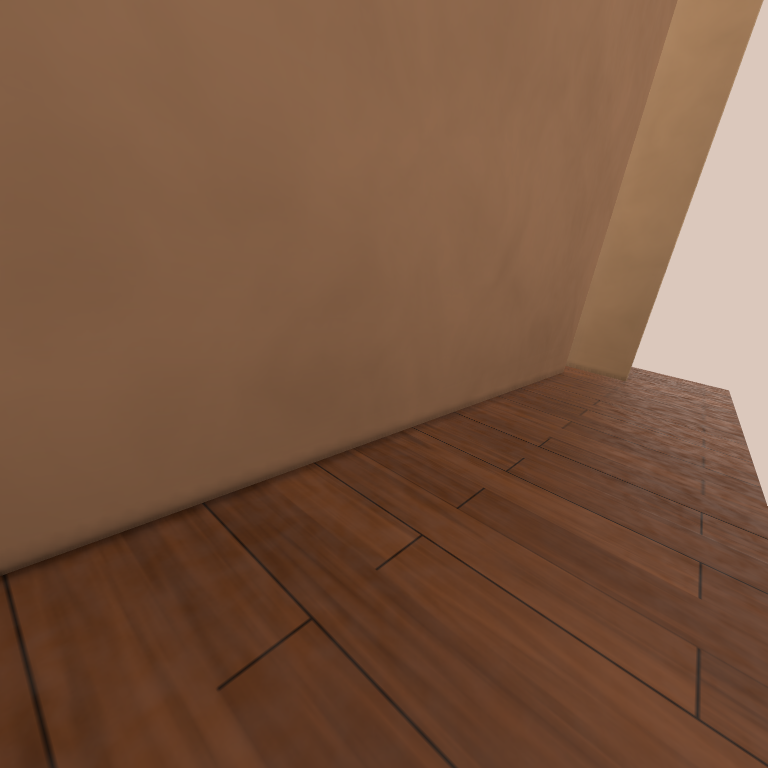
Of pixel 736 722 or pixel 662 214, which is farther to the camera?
pixel 662 214

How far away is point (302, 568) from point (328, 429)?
1.256 ft

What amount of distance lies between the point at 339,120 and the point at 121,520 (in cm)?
81.7

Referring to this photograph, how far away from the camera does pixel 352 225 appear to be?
814mm

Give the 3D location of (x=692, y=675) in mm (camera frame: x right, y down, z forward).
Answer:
(451, 426, 550)

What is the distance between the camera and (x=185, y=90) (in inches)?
20.47

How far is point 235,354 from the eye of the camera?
69.9 centimetres

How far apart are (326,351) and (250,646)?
1.855 feet

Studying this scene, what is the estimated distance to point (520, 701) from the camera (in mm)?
477

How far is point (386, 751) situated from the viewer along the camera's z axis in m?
0.41

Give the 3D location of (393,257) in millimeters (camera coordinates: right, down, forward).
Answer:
(24, -318, 944)

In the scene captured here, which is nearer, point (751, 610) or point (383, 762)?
point (383, 762)

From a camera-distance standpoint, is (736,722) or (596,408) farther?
(596,408)

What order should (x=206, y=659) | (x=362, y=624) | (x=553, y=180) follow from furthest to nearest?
(x=553, y=180) → (x=362, y=624) → (x=206, y=659)

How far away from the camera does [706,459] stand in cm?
141.4

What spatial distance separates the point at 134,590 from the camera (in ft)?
1.77

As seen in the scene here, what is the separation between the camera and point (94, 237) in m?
0.49

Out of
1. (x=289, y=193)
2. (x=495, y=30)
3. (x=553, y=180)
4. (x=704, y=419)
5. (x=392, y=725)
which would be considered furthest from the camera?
(x=704, y=419)

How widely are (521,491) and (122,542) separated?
34.07 inches

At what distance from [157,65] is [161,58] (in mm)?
11

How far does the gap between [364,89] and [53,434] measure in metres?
0.80

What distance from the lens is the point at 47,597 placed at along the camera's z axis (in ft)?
1.68

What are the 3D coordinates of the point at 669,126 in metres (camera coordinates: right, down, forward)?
(1.769, -1.596, 2.330)
